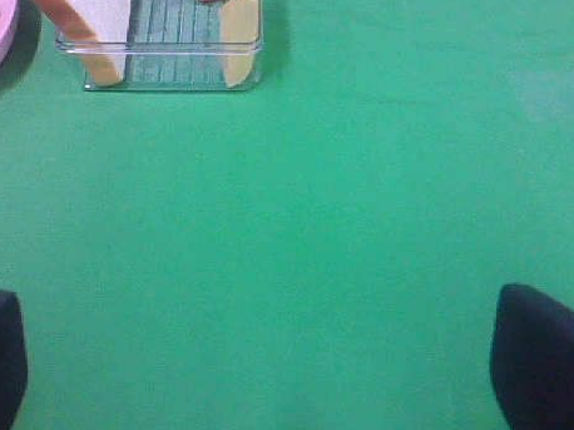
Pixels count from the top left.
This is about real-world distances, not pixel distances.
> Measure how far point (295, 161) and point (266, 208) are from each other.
4.0 centimetres.
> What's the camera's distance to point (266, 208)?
37.6 centimetres.
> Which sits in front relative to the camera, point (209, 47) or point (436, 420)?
Point (436, 420).
